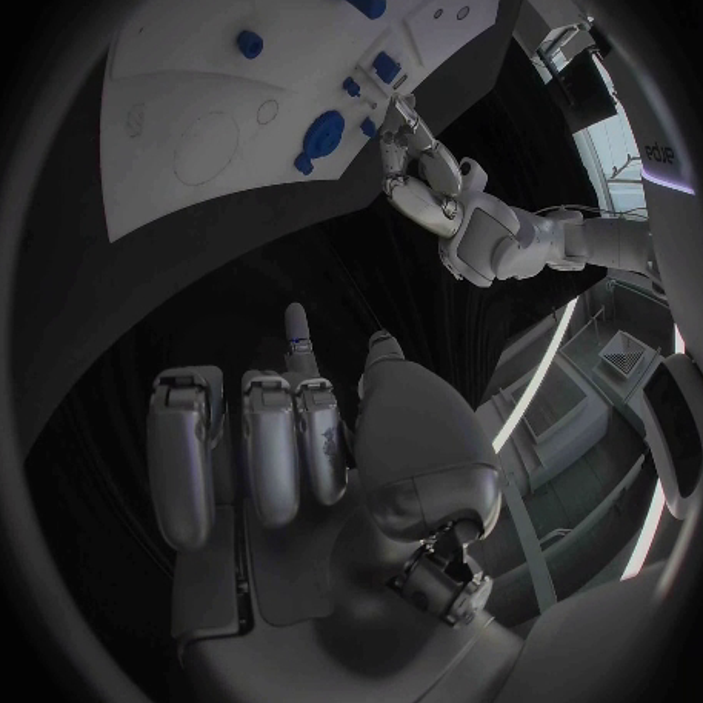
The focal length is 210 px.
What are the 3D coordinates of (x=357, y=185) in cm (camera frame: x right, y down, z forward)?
(1.7, -35.7, 48.6)

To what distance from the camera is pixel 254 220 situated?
0.915 ft

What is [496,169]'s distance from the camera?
840mm

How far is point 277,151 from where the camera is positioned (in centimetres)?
18.7

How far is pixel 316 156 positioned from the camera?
226 millimetres

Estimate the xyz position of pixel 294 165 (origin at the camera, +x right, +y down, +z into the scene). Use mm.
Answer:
(-77, -204, 233)

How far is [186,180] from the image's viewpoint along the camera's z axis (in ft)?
0.402

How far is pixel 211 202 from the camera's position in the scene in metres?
0.177

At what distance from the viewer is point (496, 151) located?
31.61 inches

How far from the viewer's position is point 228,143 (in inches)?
5.08

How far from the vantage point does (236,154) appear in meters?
0.146

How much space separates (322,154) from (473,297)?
1.124 meters

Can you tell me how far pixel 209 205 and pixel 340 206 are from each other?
0.429 meters

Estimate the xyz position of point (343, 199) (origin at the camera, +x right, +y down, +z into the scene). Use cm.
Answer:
(-2.0, -33.2, 50.4)

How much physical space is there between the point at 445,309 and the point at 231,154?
102.8 cm

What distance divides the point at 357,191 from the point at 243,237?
377 millimetres
